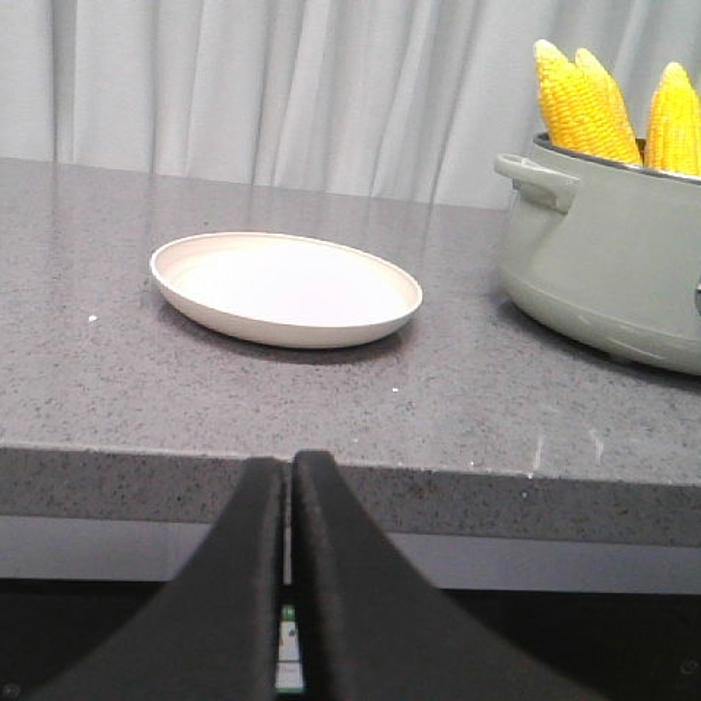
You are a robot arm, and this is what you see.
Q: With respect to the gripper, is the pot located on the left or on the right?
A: right
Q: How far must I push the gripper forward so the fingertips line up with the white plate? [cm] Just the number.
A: 42.6
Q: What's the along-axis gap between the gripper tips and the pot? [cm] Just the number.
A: 34.6
